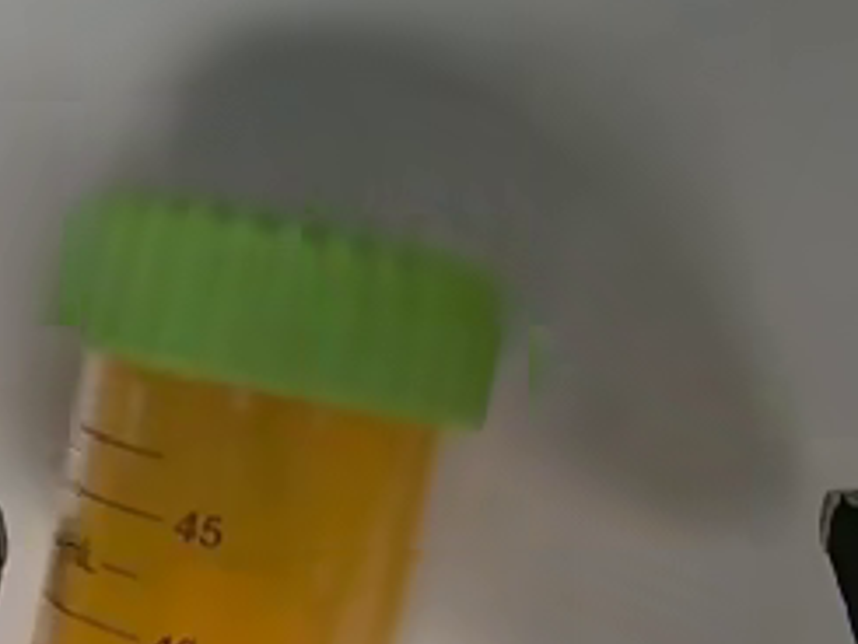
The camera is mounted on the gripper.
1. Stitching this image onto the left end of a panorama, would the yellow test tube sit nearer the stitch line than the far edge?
No
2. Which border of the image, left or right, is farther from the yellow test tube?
Right
